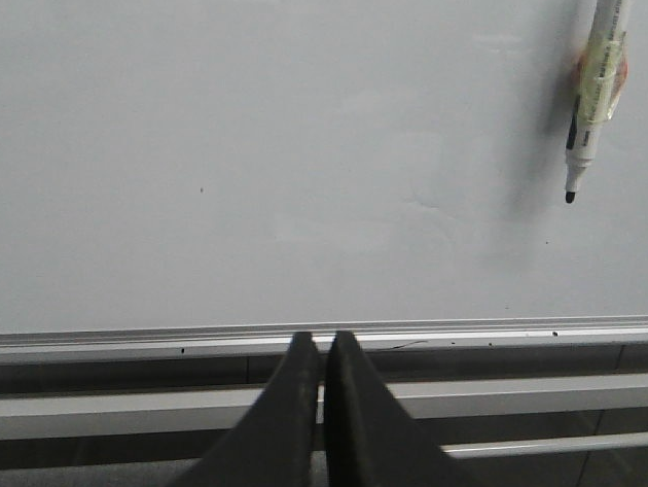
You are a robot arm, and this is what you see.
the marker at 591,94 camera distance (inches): 10.3
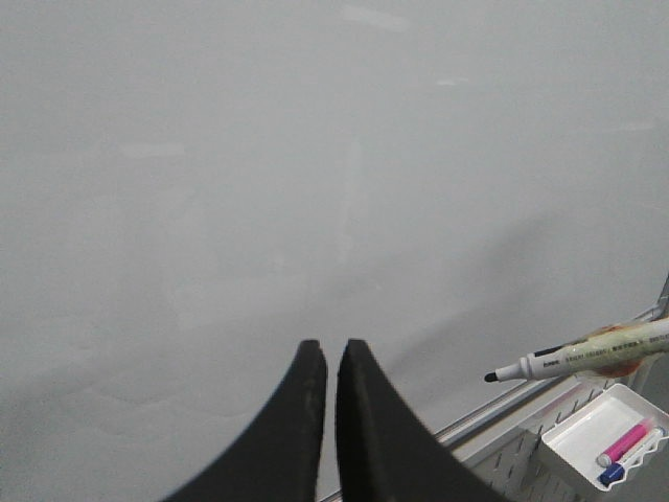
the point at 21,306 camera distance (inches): 7.3
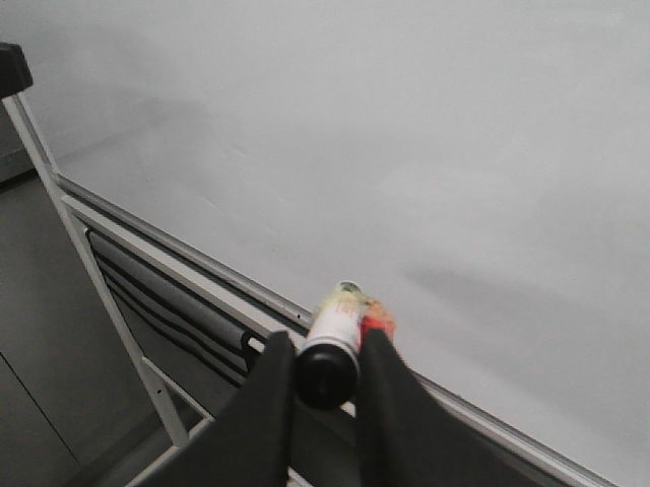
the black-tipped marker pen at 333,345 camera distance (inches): 4.2
